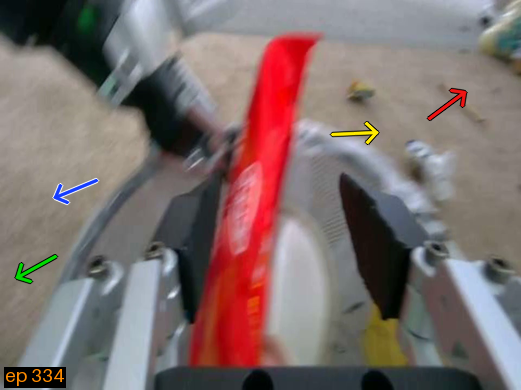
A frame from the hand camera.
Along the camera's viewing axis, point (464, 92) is 122 centimeters out.
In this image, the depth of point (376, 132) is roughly 85 centimeters.
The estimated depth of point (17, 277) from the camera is 42 centimeters.
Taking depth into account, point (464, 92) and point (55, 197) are 158 centimeters apart.
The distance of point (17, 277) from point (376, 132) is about 92 centimeters.
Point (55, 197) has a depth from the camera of 51 centimeters.
